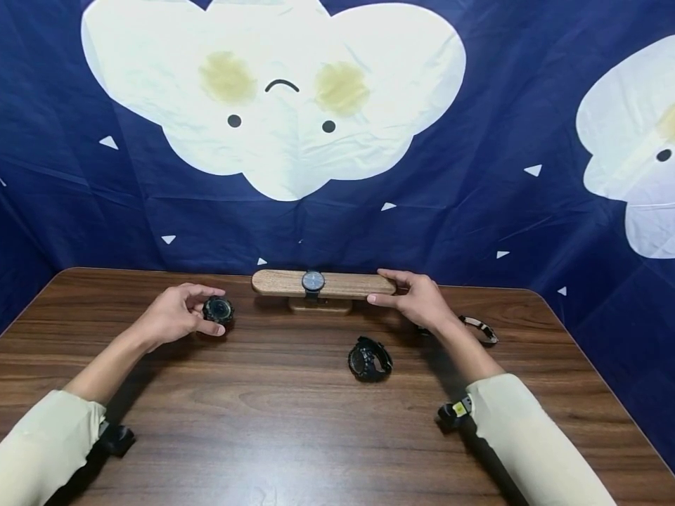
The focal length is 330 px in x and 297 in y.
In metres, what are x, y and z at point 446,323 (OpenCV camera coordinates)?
(0.157, 0.113, 0.491)

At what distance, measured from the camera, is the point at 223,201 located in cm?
54.1

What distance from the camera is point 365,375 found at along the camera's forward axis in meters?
0.51

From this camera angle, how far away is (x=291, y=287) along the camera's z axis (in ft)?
1.88

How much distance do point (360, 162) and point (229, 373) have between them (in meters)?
0.41

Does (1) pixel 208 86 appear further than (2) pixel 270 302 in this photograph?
No

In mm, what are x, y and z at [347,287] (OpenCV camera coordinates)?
(17, 68, 586)

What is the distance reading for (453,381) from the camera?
553 millimetres

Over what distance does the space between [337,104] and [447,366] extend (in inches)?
19.43

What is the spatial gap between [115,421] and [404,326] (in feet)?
1.59

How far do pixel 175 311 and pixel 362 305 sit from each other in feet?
1.13

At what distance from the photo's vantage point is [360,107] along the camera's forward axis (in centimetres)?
44.6

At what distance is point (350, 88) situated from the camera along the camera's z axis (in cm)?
42.9

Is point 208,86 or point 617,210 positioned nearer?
point 208,86

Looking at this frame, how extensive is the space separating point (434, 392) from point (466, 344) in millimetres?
128

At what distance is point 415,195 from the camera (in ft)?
1.84

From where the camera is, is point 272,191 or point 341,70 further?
point 272,191

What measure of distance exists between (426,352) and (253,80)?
547mm

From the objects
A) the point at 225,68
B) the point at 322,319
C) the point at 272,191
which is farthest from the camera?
the point at 322,319

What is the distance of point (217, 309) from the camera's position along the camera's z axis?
1.775ft

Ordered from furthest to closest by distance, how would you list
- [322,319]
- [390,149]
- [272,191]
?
[322,319], [272,191], [390,149]

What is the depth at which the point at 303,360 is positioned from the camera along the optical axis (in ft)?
1.79

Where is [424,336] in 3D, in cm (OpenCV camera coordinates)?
(16.2, 17.2, 62.9)
